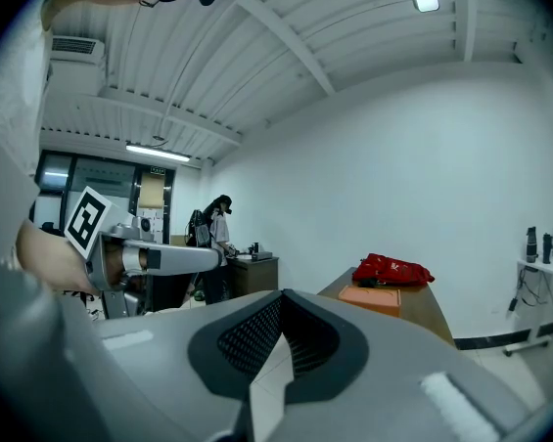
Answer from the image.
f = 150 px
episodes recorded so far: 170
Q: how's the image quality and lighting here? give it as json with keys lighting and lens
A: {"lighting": "indoor, cool-toned", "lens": "wide-angle with curved distortion and dark corners"}
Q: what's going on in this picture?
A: it's a wide-angle view of a white-walled room with a grey surface up close, a gripper-like device with a black and white marker on the left, a person standing in the back, and a red item on a table.
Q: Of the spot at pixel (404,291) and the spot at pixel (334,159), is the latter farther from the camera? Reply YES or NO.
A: YES
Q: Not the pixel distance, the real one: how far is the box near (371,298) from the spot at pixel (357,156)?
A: 3.9 feet
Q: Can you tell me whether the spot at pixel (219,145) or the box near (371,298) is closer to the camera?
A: The box near (371,298)
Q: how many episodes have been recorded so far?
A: 170 episodes have been recorded so far.
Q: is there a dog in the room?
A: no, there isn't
